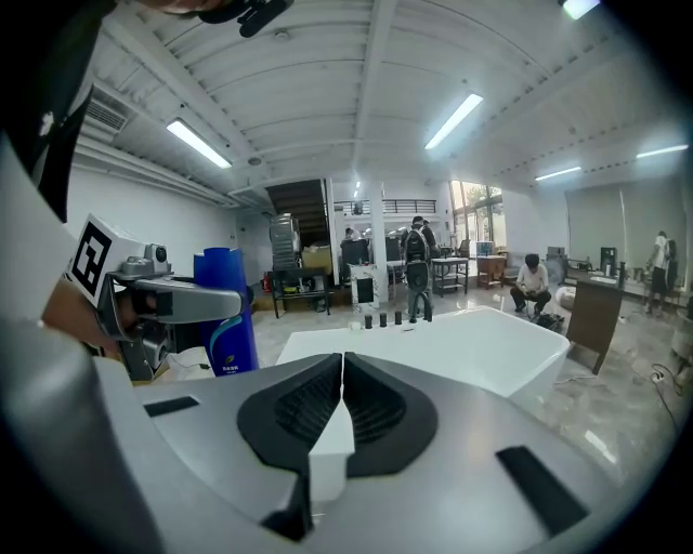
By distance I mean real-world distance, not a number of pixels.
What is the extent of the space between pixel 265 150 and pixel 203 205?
84.82 inches

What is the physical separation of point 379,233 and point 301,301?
2042 mm

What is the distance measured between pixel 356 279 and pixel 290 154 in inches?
98.85

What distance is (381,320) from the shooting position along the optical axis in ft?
3.26

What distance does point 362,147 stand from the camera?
223.7cm

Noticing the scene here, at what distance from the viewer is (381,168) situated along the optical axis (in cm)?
295.1

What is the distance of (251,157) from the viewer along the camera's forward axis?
203.4cm

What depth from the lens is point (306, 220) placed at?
4.33 m

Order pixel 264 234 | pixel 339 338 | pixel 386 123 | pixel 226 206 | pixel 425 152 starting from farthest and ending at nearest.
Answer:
1. pixel 264 234
2. pixel 226 206
3. pixel 425 152
4. pixel 386 123
5. pixel 339 338

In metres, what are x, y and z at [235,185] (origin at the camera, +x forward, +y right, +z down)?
(2.839, -2.372, -1.889)

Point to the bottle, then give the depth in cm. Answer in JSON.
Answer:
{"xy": [233, 348], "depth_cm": 14.0}

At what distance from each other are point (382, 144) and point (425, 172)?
1237mm

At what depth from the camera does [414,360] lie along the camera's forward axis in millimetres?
846

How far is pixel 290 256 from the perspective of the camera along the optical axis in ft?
11.16

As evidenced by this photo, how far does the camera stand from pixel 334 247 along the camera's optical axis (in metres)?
3.45

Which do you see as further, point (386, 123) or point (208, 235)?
point (208, 235)

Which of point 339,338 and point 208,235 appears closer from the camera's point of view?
point 339,338

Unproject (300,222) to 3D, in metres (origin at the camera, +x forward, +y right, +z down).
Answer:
(4.351, -1.295, -1.445)
